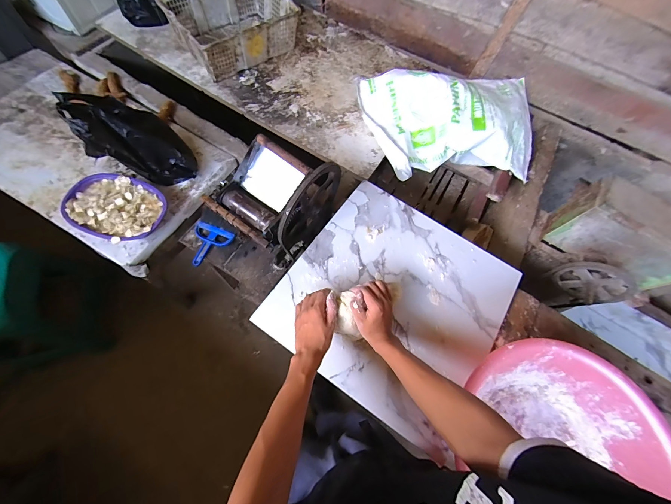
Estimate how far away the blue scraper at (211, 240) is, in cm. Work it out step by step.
Opposite edges: (198, 221), (198, 266)
Physical size ≈ 15.0 cm
Apparent size = 266 - 221 = 45 px
Focal length ≈ 280 px
Depth = focal length * physical size / apparent size = 280 * 15.0 / 45 = 93.3 cm
